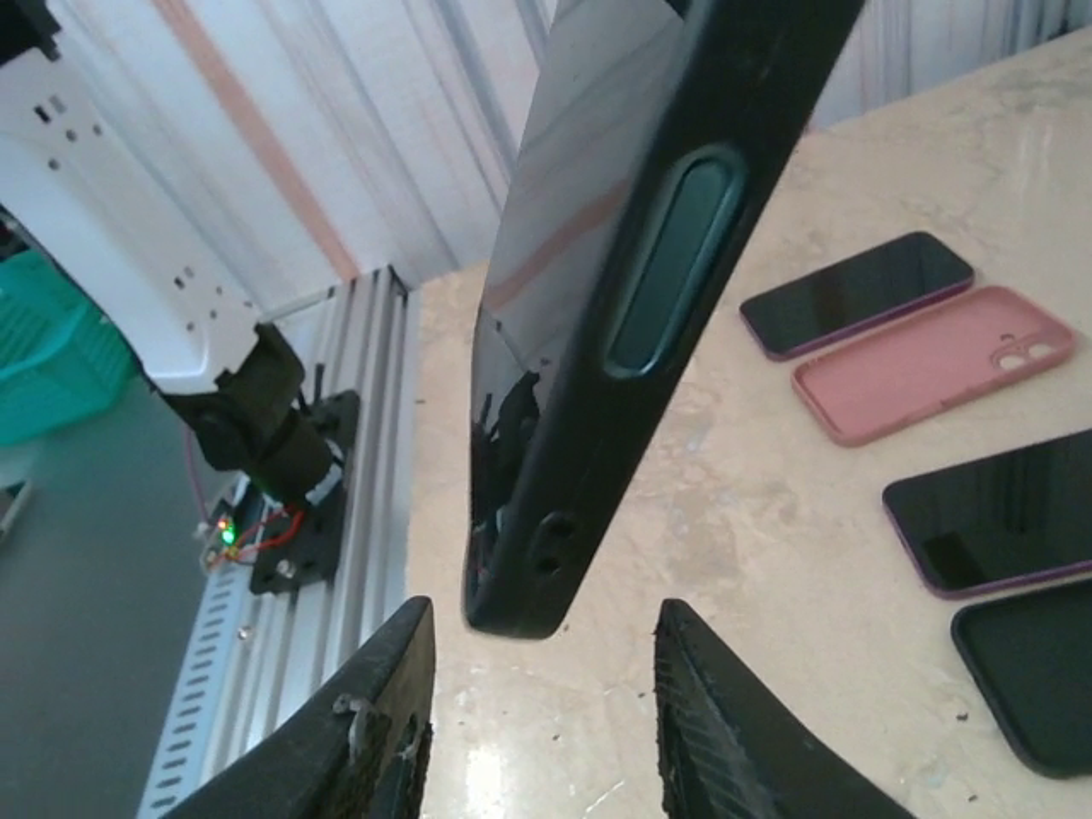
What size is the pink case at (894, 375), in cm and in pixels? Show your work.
Real size: about 15.4 cm
Edges: (810, 410), (1047, 314)
Apparent size = sqrt((1047 - 810)^2 + (410 - 314)^2) = 256 px
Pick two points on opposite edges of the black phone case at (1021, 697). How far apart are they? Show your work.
Real size: about 7.2 cm
Edges: (1021, 596), (1021, 760)
Apparent size = 760 - 596 = 164 px
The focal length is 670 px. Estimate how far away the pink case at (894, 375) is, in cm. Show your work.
Distance = focal length * real size / apparent size = 670 * 15.4 / 256 = 40.3 cm
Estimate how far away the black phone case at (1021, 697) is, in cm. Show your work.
Distance = focal length * real size / apparent size = 670 * 7.2 / 164 = 29.4 cm
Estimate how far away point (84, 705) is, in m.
0.486
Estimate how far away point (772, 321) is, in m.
0.490
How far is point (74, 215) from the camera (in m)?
0.347
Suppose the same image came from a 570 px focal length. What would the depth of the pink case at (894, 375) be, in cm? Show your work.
Distance = focal length * real size / apparent size = 570 * 15.4 / 256 = 34.3 cm
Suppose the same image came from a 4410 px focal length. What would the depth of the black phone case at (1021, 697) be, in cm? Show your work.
Distance = focal length * real size / apparent size = 4410 * 7.2 / 164 = 193.6 cm
